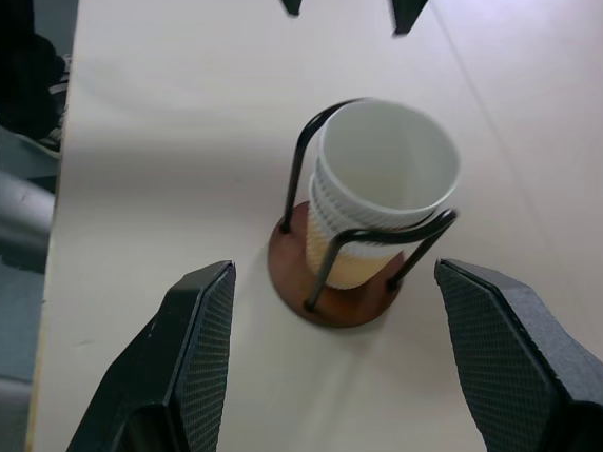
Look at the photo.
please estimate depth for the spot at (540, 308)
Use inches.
2.9 in
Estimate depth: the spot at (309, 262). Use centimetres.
30.0 cm
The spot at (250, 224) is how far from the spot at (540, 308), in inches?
10.5 in
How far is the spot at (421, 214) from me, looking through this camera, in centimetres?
19.5 cm
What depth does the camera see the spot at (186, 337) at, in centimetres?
6.7 cm
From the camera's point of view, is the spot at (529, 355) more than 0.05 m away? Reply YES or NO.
YES
